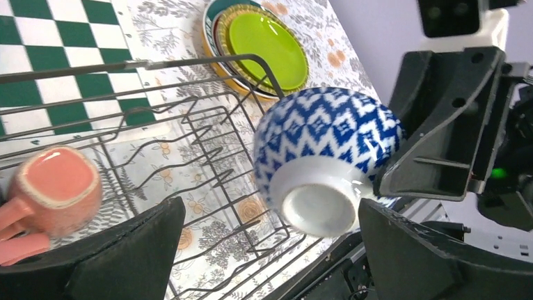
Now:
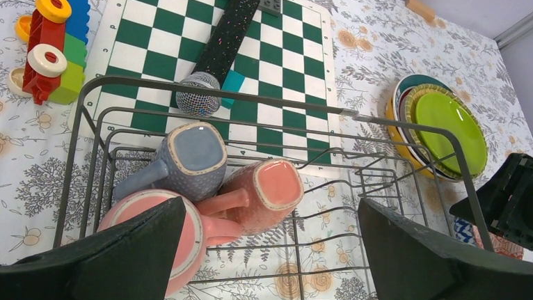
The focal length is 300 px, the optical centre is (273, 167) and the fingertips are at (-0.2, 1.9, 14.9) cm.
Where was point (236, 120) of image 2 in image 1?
[9, 108]
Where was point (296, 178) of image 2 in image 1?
[83, 162]
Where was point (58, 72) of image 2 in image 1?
out of view
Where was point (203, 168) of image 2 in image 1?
out of view
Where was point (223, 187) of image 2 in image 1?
[7, 195]
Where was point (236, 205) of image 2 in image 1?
[18, 218]
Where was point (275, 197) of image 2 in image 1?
[61, 193]
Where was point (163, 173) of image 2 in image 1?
out of view
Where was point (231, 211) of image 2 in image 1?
[25, 222]
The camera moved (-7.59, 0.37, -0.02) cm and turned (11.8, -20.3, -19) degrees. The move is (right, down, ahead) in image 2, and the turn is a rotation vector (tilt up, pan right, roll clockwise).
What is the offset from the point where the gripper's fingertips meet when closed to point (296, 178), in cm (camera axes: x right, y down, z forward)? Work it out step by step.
In image 1: (83, 162)
Lens distortion: small
Corrected for the turn = (83, 162) rotated by (-11.8, 20.3, 19) degrees = (208, 183)
Disparity in x = 208 − 296 = -88 px
Pixels from centre = 208 − 273 = -65 px
Depth = (focal length × move right − pixels from centre × move ahead) / disparity = (300 × (-7.59) − (-65) × (-0.02)) / (-88) = (-2277 − 1.3) / (-88) = -2278.3 / (-88) = 25.9 cm
Right of the camera = (x − centre x) × depth / focal length = (296 − 273) × 25.9 / 300 = 2.0 cm
Down from the camera = (y − centre y) × depth / focal length = (178 − 167) × 25.9 / 300 = 0.9 cm
Offset = (right, down, depth) − fingertips = (2.0, 0.9, 25.9) − (-0.2, 1.9, 14.9) = (2.2, -1.0, 11.0) cm
Is that point where the fingertips would close? no
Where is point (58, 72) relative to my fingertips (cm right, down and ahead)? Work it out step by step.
In image 1: out of view, so can't triangulate
Estimated depth ≈ 27.0 cm
Right of the camera ≈ -19.7 cm
Down from the camera ≈ -8.7 cm
Offset = (right, down, depth) − fingertips = (-19.7, -8.7, 27.0) − (-0.2, 1.9, 14.9) = (-19.5, -10.6, 12.1) cm
Is that point where the fingertips would close? no
